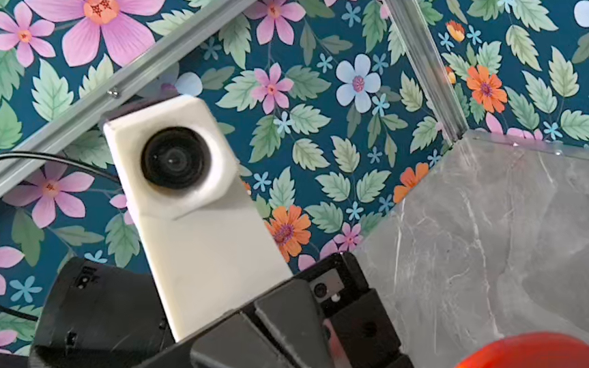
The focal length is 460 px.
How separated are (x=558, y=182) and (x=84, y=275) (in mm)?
583

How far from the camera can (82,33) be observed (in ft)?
2.15

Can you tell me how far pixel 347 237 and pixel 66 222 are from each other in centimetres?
43.6

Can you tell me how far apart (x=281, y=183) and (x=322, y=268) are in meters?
0.59

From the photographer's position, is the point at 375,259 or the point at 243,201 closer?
the point at 243,201

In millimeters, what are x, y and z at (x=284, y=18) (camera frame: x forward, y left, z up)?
(744, 5, 232)

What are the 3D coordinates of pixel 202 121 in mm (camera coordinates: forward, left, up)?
(167, 29, 19)

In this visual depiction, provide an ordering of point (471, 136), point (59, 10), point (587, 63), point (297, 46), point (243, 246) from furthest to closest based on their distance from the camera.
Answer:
point (471, 136) → point (297, 46) → point (59, 10) → point (587, 63) → point (243, 246)

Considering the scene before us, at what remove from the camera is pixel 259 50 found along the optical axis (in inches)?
29.06

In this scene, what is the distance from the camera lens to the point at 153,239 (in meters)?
0.17

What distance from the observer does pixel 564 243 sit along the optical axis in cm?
50.8

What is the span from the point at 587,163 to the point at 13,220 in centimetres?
76.2

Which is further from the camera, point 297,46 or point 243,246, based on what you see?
point 297,46

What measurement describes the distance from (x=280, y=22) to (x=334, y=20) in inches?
3.65

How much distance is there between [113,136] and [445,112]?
78.3 centimetres

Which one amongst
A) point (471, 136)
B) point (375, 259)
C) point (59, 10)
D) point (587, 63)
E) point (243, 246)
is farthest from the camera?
point (471, 136)

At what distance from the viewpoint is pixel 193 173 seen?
171mm

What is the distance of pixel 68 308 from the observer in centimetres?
23.4

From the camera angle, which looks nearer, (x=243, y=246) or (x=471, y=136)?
(x=243, y=246)

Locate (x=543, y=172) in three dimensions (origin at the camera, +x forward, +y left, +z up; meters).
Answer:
(0.621, -0.365, 0.016)

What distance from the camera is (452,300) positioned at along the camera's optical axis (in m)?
0.55

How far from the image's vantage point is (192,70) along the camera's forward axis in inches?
27.92

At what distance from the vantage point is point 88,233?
2.278 ft
